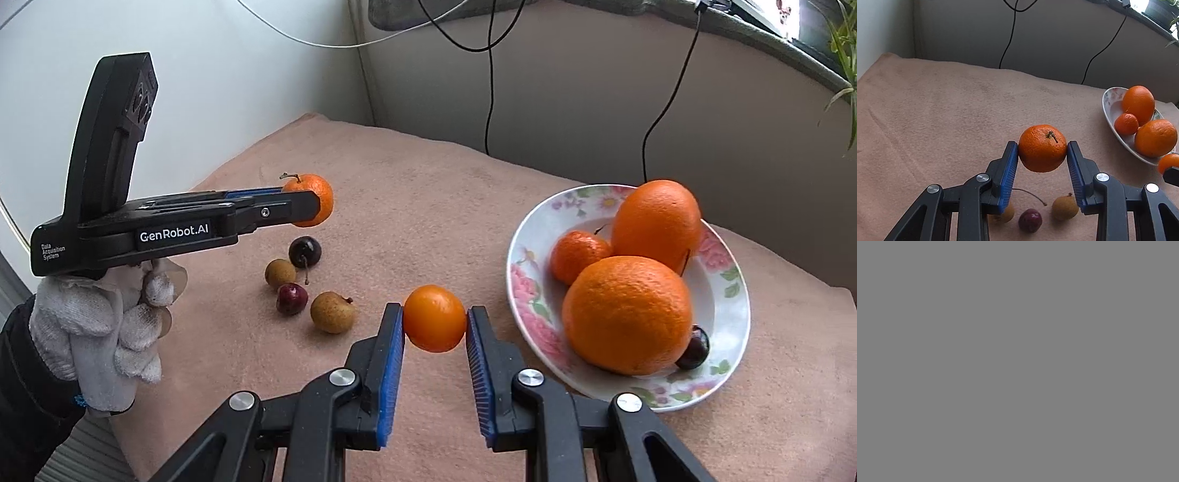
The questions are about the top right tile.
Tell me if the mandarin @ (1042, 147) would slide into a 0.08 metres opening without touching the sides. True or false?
true
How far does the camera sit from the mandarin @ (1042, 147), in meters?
About 0.109 metres.
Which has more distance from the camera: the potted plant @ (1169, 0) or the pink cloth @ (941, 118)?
The potted plant, I'd say.
